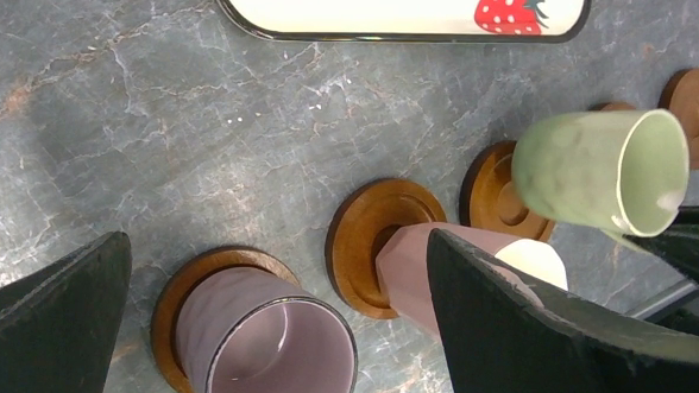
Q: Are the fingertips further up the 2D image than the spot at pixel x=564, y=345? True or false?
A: True
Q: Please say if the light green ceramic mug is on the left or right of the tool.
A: right
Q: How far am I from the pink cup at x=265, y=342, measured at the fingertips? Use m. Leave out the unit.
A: 0.227
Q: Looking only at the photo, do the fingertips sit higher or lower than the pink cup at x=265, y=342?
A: Higher
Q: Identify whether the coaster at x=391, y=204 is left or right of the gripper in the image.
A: right
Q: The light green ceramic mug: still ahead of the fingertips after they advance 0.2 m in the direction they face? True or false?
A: False
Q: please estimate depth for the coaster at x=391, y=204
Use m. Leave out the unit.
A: 0.394
